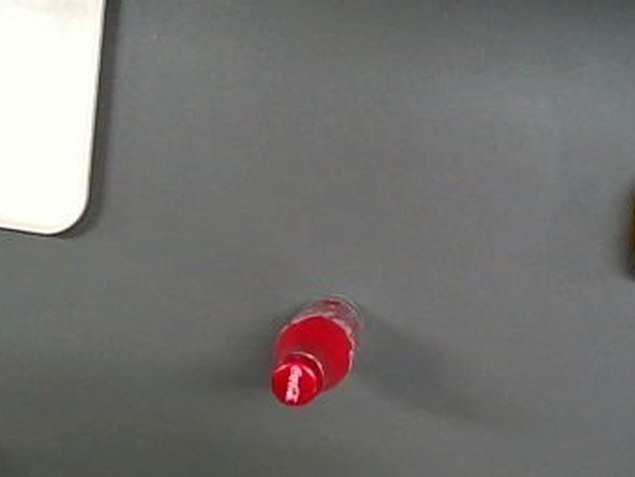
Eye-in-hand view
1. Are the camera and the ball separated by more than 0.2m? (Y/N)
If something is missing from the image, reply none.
none
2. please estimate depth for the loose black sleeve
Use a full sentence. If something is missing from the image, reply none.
none
